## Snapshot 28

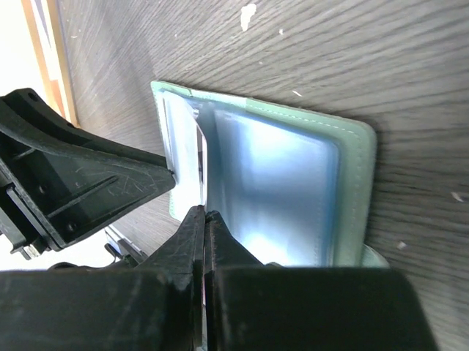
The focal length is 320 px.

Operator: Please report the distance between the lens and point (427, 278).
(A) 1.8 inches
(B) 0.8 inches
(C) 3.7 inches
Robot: C
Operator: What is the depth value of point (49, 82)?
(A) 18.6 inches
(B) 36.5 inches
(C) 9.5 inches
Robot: A
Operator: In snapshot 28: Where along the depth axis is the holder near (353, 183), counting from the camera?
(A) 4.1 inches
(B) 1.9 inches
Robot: A
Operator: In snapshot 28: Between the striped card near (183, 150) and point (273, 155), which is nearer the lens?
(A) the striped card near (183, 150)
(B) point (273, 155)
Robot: B
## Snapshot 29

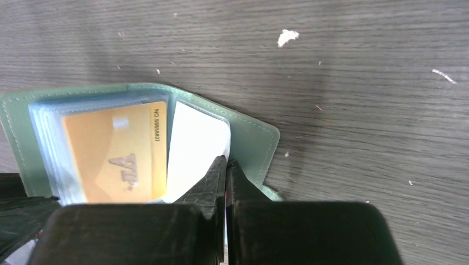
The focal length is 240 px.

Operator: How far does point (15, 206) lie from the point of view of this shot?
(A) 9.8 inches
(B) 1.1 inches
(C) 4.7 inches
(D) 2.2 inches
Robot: C
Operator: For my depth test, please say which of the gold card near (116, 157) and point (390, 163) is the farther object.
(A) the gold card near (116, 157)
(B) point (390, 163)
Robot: A
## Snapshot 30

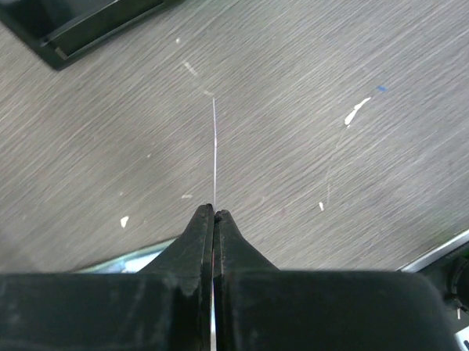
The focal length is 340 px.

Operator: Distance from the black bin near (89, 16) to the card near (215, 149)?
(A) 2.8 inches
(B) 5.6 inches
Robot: B
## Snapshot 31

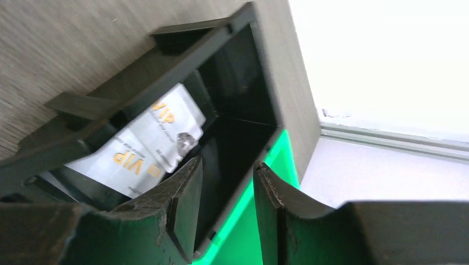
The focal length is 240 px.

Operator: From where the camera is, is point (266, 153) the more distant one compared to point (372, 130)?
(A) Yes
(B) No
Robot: B
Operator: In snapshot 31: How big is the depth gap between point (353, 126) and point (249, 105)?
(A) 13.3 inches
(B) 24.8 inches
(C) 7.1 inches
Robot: A
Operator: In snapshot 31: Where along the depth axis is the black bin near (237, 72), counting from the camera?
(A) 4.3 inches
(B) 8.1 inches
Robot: B
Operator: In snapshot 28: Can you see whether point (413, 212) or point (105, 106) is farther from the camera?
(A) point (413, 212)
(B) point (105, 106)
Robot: B
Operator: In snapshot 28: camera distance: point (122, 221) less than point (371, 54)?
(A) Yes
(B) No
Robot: B
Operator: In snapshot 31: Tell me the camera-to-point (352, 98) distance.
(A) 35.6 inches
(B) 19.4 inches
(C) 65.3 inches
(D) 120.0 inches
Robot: B
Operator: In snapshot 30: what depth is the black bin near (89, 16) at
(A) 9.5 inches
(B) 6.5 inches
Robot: A
